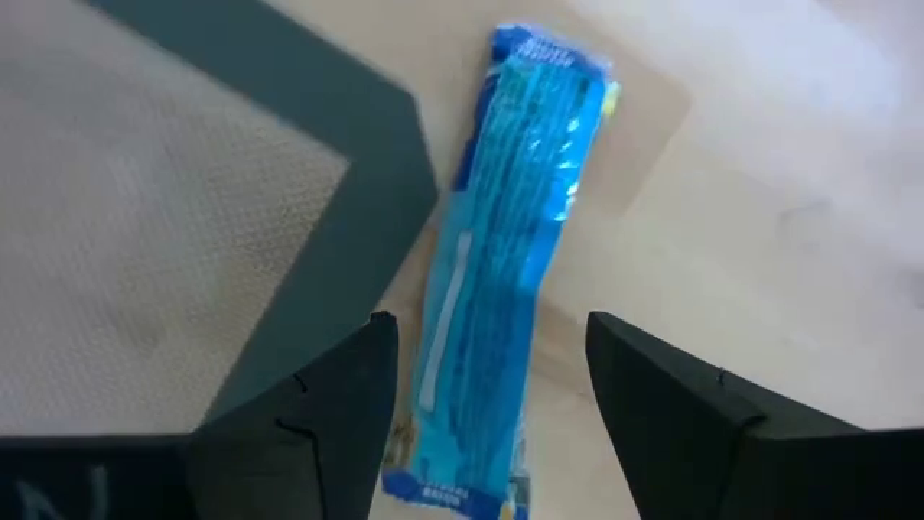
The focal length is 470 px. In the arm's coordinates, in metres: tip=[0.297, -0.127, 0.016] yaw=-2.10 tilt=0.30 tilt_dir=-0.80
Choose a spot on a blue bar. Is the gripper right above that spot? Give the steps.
Blue bar: pixel (508, 260)
Spot straight below the gripper: (505, 336)
Error right in the picture ≈ 0.002 m
Error up in the picture ≈ 0.017 m
Picture right, in the arm's axes = (cos(yaw), sin(yaw)) = (cos(-2.10), sin(-2.10)) = (-0.505, -0.863)
Picture up, in the arm's axes = (-sin(yaw), cos(yaw)) = (0.863, -0.505)
Move = error right × picture right + error up × picture up = 0.002 × (-0.505, -0.863) + 0.017 × (0.863, -0.505) = (0.014, -0.010) m
Target = tip + move = (0.297, -0.127) + (0.014, -0.010) = (0.311, -0.137) m
Length of the move = √(0.014² + (-0.010)²) = 0.017 m
Lined up (within 0.02 m)? 0.017 < 0.02, so yes
